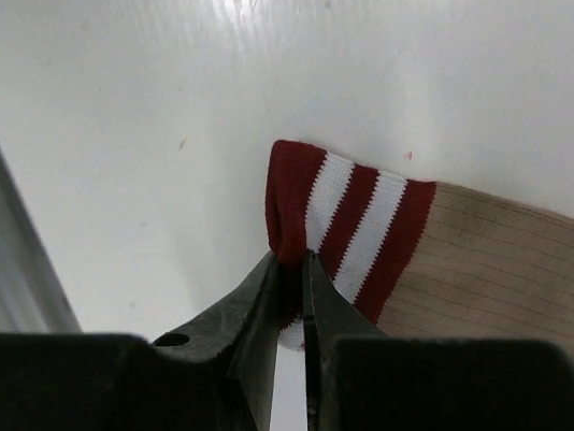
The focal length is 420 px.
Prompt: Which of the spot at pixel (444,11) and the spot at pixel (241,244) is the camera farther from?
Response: the spot at pixel (241,244)

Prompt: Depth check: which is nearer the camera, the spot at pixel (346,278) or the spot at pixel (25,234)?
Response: the spot at pixel (346,278)

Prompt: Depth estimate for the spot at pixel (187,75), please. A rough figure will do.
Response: 15 cm

